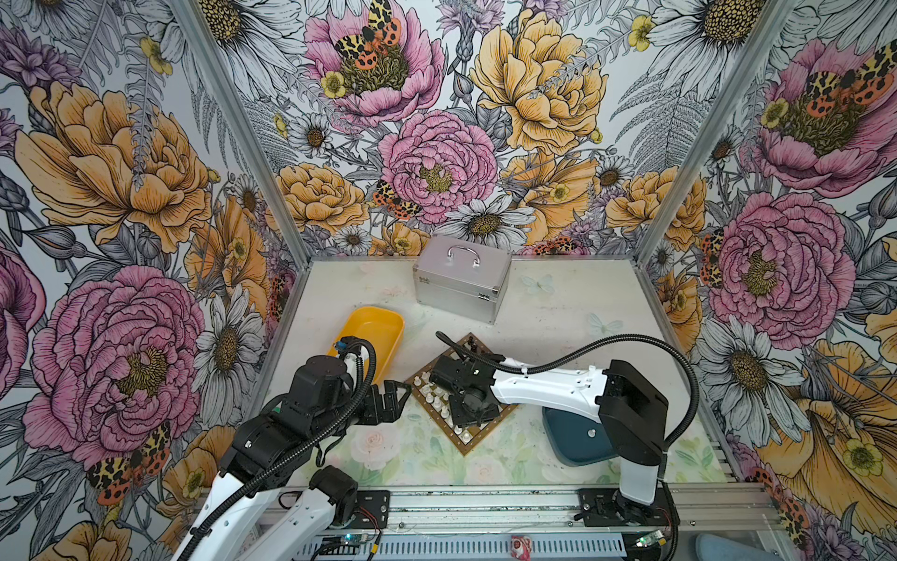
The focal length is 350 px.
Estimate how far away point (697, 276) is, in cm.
100.8
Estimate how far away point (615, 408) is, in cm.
45.8
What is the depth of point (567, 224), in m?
1.195
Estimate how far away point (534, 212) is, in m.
1.150
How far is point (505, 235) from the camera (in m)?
1.223
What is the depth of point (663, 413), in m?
0.501
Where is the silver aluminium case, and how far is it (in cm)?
(449, 274), 99.3 cm
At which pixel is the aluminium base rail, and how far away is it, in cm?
(558, 510), 76.7 cm
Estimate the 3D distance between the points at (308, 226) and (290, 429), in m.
0.873
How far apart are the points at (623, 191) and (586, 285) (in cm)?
31.2
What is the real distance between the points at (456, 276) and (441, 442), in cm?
42.9
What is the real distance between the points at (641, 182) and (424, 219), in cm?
67.6
